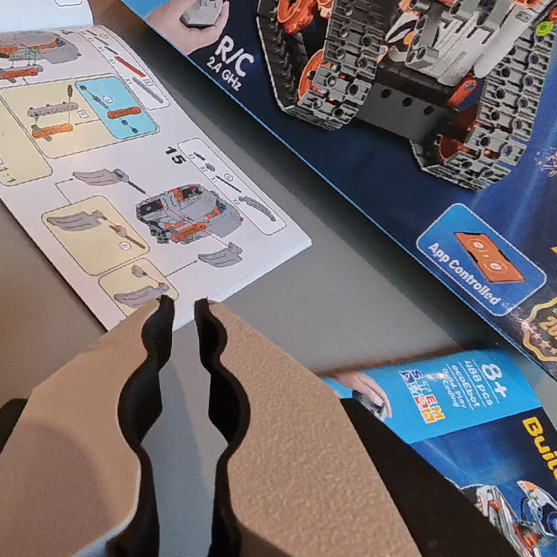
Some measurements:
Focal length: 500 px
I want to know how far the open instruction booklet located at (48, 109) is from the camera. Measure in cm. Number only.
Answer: 23.4
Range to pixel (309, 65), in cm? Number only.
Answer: 26.6
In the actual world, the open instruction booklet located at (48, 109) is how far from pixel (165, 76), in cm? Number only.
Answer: 9.2
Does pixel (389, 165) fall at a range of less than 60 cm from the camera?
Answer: yes
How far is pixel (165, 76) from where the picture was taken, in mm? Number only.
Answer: 308
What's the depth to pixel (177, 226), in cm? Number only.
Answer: 23.2
